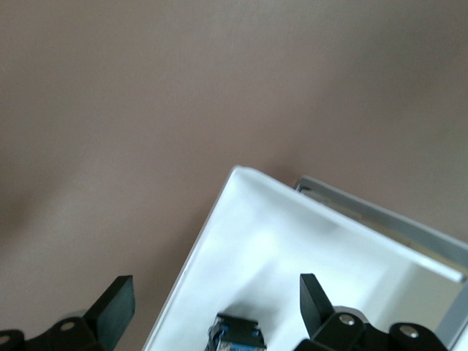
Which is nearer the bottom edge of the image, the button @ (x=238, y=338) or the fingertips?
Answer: The button @ (x=238, y=338).
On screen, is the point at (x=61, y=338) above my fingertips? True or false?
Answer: False.
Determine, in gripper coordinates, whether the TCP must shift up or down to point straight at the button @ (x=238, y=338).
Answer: down
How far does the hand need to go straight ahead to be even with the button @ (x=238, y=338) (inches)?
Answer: 1.0
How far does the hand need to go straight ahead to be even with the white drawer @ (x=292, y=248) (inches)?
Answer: 1.8
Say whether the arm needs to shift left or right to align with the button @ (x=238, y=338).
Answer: right
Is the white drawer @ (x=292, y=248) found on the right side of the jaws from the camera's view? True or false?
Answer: True.
